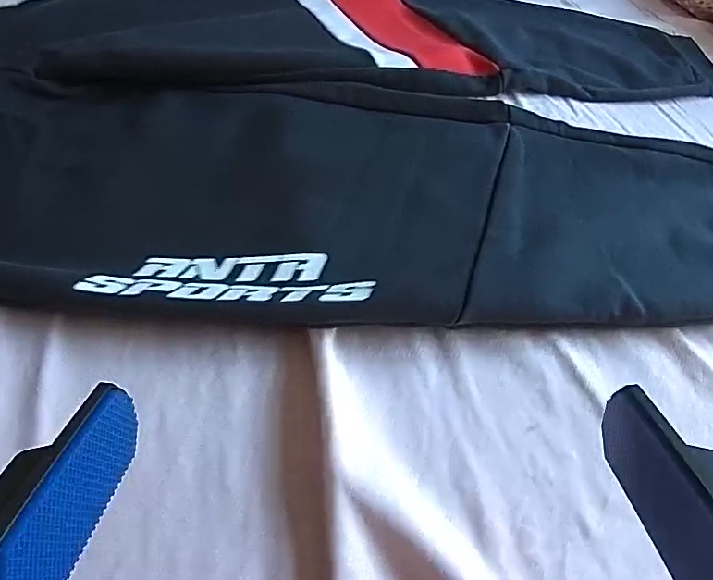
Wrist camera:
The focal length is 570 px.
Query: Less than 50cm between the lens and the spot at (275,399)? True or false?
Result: true
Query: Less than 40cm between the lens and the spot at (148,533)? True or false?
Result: true
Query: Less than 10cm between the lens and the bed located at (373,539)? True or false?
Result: false
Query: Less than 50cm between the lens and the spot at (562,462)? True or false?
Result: true
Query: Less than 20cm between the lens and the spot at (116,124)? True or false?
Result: false
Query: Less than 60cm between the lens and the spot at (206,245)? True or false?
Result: true
